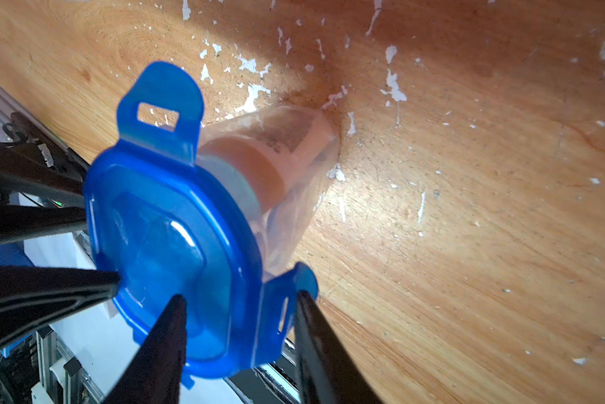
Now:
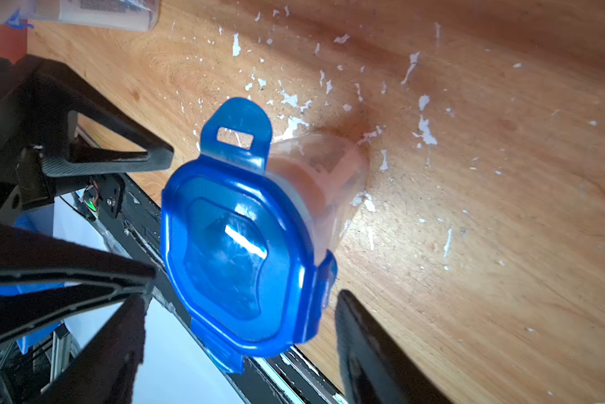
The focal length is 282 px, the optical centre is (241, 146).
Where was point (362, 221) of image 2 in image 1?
[332, 192]
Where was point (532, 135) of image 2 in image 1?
[508, 80]
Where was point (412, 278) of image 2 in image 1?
[386, 247]
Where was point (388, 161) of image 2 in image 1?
[355, 124]
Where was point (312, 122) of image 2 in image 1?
[274, 88]
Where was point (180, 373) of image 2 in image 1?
hidden
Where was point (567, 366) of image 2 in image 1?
[544, 323]
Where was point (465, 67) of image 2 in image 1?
[435, 8]
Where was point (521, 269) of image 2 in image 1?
[497, 229]
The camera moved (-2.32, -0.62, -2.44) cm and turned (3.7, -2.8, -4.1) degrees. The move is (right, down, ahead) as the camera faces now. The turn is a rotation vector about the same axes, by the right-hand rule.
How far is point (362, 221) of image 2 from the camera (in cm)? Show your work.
Same point in image 1: (332, 192)
Lens distortion: small
Corrected for the turn = (332, 192) rotated by (-3.7, 2.8, 4.1) degrees = (345, 219)
Parallax in x = 345 - 362 = -17 px
Pixels from centre = 345 - 241 = 104 px
Depth = (focal length × move right - pixels from centre × move ahead) / parallax = (282 × (-2.32) - 104 × (-2.44)) / (-17) = (-654.24 - (-253.76)) / (-17) = -400.48 / (-17) = 23.6 cm
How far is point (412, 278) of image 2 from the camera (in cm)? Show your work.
Same point in image 1: (386, 247)
Lens distortion: small, but non-square pixels can throw off triangulation
Estimated depth ≈ 21.7 cm
